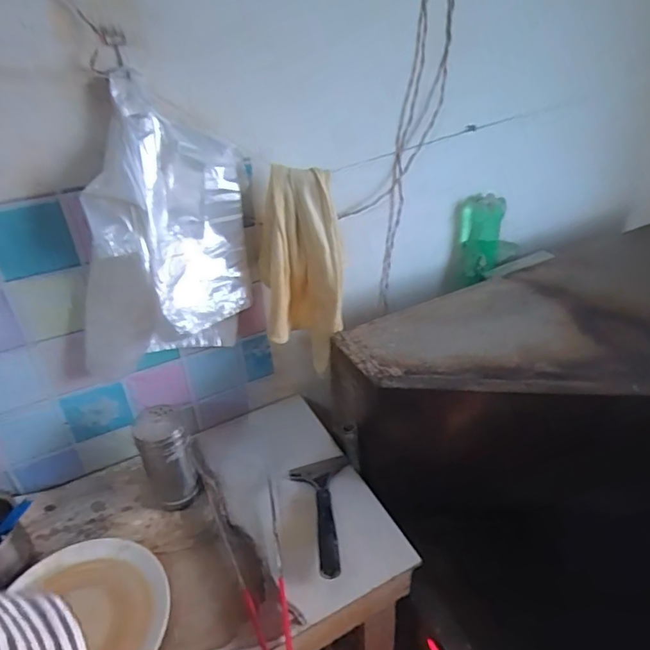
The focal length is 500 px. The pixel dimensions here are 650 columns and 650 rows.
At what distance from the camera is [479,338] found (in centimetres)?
77.4

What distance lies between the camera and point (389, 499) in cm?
83.7

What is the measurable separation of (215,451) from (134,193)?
492 millimetres

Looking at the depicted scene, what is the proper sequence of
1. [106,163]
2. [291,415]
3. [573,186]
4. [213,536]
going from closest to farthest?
1. [106,163]
2. [213,536]
3. [291,415]
4. [573,186]

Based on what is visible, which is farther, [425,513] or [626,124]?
[626,124]

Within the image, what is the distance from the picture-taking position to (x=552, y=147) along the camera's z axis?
1.012m

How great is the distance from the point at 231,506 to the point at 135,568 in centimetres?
16.3

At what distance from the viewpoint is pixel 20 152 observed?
24.18 inches

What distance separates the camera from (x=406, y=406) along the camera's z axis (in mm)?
731

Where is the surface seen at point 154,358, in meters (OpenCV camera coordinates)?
(-0.283, 0.056, 0.833)

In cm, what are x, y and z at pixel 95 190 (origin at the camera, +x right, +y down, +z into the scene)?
(-28.1, -16.4, 61.4)

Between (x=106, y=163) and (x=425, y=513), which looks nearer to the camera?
(x=106, y=163)

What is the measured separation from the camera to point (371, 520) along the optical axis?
31.04 inches

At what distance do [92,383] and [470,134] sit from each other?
75.5 cm

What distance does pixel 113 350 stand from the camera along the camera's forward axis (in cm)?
74.8

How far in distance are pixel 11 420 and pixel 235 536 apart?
15.48 inches

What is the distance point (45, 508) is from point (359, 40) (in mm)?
846

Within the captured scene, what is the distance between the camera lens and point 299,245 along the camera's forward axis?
0.766 m

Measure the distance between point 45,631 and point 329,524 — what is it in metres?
0.527

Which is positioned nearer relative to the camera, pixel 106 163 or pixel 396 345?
pixel 106 163

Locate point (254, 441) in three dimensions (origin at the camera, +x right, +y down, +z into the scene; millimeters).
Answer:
(-133, 219, 943)

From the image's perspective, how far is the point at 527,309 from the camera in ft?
2.784

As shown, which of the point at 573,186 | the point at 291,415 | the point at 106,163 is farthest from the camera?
the point at 573,186
